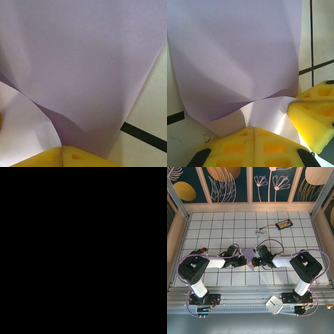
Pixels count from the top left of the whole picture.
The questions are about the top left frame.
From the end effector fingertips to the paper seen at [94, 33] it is six centimetres.
